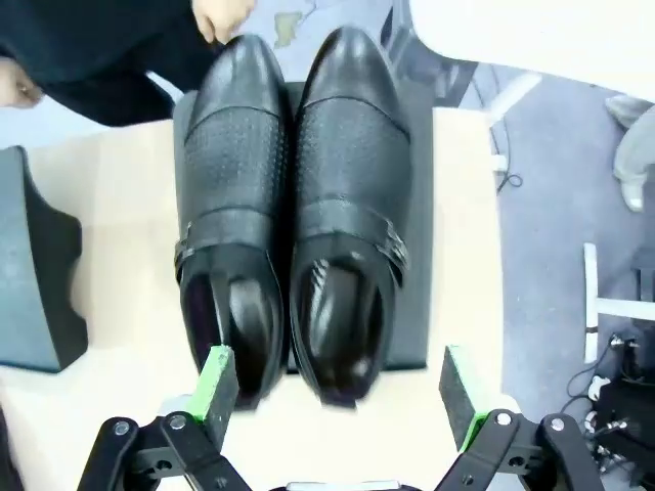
Prompt: Is it the spot at (348,271) or the spot at (78,209) that's closer to the camera?
Response: the spot at (348,271)

Prompt: Is the spot at (543,449) nearer the camera than the spot at (232,338), or is it the reverse?
Response: the spot at (543,449)

Prompt: I'd like the distance from the camera to the spot at (112,373). Round it.
Response: 38 cm

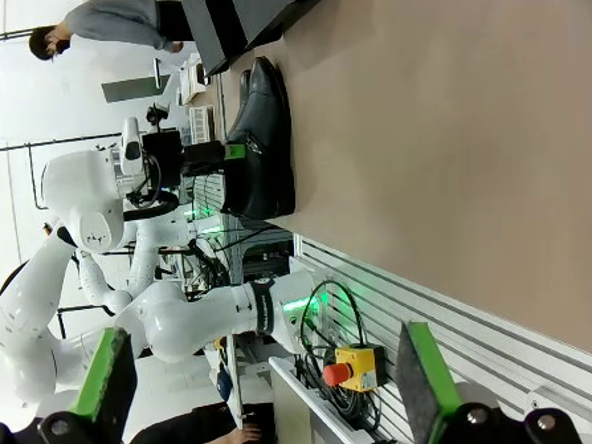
Prompt: Is it the spot at (5,117) or the spot at (262,176) that's closer to the camera?
Response: the spot at (262,176)

Prompt: Is the spot at (590,4) nearer the camera than the spot at (7,232), or is it the reverse?
Response: the spot at (590,4)

Prompt: I'd like the distance from the camera to the spot at (505,44). Round it.
Response: 31 cm

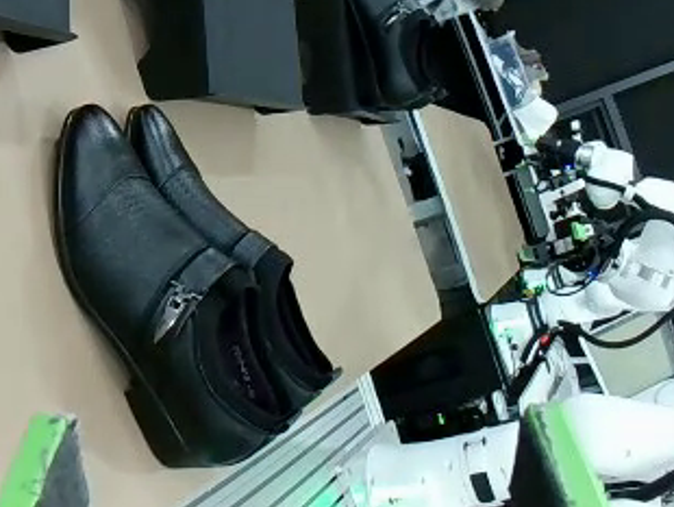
Prompt: Is it the spot at (240,92) or the spot at (133,155) that's closer to the camera?
Response: the spot at (133,155)

Prompt: Is the spot at (466,164) nearer the camera than the spot at (131,349), or is it the reverse?
Response: the spot at (131,349)

Prompt: I'd like the distance from the camera to the spot at (135,477). Round it.
Response: 51 cm

